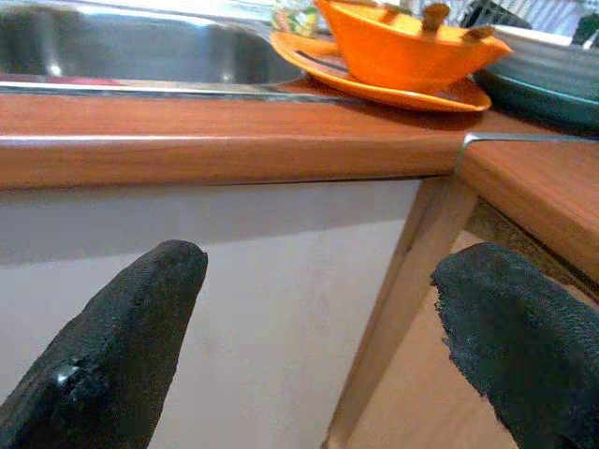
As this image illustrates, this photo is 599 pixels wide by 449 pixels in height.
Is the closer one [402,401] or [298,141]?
[298,141]

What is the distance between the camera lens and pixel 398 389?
1.563 feet

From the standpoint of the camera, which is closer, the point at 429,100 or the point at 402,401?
the point at 429,100

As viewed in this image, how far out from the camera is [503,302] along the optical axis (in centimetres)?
7.5

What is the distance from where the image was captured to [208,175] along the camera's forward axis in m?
0.234

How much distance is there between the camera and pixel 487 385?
8.0 centimetres

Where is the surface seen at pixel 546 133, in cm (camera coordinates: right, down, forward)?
(22.9, -8.1, 34.8)

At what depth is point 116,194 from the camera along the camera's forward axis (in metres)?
0.235

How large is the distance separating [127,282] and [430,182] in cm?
29.2

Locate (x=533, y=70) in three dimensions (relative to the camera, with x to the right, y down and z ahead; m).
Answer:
(0.228, -0.146, 0.365)

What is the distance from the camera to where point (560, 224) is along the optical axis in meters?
0.248

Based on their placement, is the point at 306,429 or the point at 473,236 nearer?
the point at 473,236

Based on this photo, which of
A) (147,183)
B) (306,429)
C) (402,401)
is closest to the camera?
(147,183)

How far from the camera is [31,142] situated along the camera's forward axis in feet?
0.637

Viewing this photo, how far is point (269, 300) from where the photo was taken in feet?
1.200

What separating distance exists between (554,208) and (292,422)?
1.535 feet

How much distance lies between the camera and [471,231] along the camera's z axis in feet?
1.085

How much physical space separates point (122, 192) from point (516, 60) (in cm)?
37.8

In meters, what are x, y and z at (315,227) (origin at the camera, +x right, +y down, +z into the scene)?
(0.014, 0.006, 0.326)

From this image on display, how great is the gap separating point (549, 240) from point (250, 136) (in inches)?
8.37

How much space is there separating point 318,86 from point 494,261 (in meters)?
0.277

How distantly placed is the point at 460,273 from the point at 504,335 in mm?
19

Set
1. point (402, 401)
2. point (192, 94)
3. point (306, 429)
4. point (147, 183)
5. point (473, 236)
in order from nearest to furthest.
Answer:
point (147, 183), point (192, 94), point (473, 236), point (402, 401), point (306, 429)
